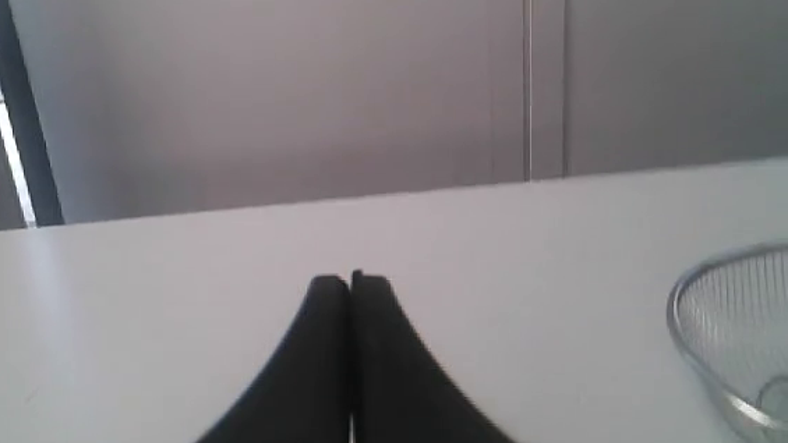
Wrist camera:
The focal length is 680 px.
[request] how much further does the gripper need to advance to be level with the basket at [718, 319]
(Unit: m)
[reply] 0.276 m
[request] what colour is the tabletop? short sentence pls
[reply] The tabletop is white.
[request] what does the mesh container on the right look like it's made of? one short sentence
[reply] It looks like it's made of metal wire.
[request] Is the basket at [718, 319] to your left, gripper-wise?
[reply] No
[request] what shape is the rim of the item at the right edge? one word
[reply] Round
